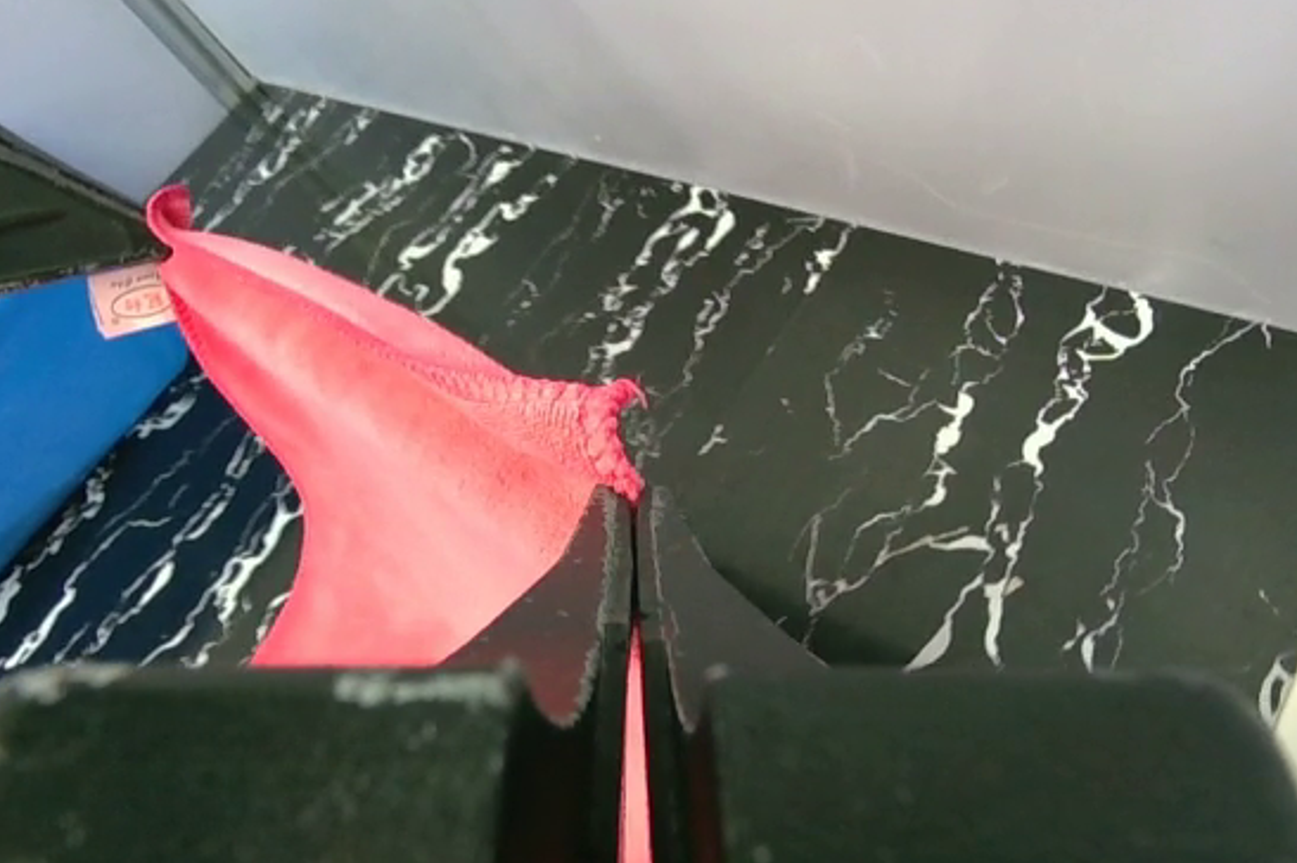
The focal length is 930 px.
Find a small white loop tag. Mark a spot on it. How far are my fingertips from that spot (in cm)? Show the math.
Where the fingertips would meet: at (633, 510), depth ≈ 14.9 cm
Small white loop tag: at (131, 302), depth ≈ 35.9 cm
Forward = object depth − fingertip depth = 35.9 − 14.9 = 21.0 cm
Right of the fingertips ≈ -19.8 cm
Down from the fingertips ≈ -5.3 cm
Straight-line distance = √(forward² + right² + down²) = √(21.0² + (-19.8)² + (-5.3)²) = 29.3 cm
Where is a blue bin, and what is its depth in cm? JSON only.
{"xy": [10, 401], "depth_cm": 52.0}
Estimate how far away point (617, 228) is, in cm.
51.8
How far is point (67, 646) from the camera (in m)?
0.508
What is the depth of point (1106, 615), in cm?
31.6
